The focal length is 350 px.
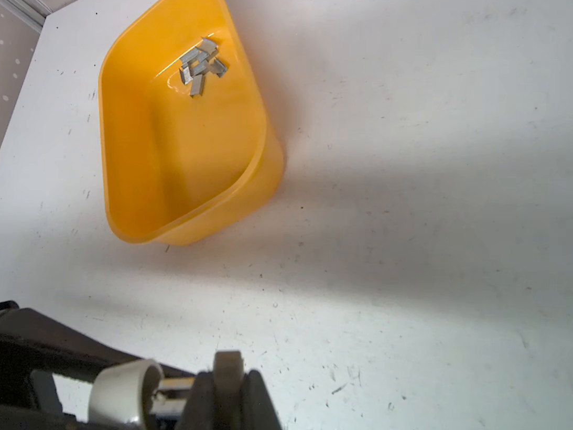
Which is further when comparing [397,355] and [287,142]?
[287,142]

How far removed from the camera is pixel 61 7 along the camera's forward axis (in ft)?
2.083

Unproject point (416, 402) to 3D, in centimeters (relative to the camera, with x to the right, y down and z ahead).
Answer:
(7.4, 10.3, 23.6)

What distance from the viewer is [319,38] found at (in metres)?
0.333

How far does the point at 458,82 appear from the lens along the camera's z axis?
27.5cm

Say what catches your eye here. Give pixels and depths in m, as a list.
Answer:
- yellow plastic tray [250, 197]: 0.274 m
- silvery-grey metal staple strips [200, 63]: 0.379 m

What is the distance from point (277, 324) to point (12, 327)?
189mm

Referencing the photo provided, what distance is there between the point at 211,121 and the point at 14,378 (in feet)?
0.926

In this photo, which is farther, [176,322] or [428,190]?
[176,322]

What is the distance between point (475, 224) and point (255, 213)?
0.159 meters

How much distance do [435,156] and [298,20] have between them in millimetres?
190

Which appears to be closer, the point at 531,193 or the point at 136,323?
the point at 531,193

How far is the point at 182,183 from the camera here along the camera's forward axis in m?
0.348

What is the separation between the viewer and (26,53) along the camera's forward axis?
63.7cm

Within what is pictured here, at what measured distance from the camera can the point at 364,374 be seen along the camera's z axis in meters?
0.250

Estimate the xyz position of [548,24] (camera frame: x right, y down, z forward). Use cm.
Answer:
(17.4, -12.2, 26.3)

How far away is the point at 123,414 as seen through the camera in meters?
0.097

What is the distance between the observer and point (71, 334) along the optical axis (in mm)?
121
